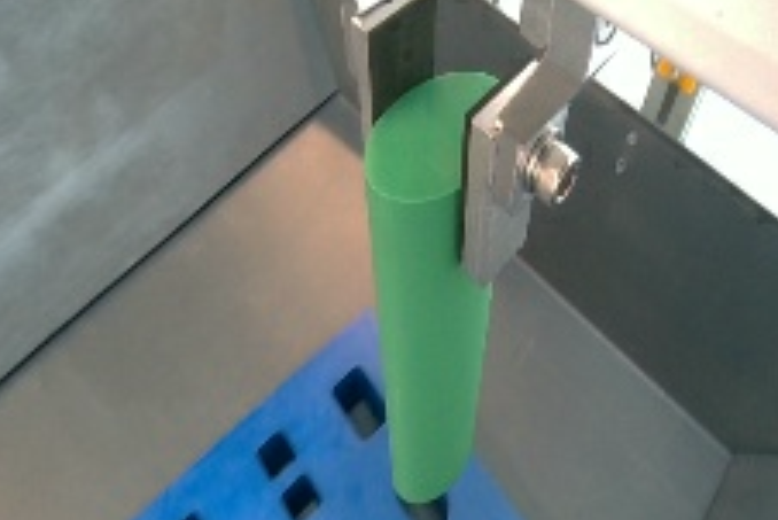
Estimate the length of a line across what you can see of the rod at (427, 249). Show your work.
Physical size ≈ 14.8 cm
Endpoints: (419, 504), (433, 81)
Size in the image = √((433 − 419)² + (504 − 81)²) = 423 px
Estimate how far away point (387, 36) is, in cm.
13.1
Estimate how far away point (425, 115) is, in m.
0.140
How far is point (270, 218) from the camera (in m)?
0.543
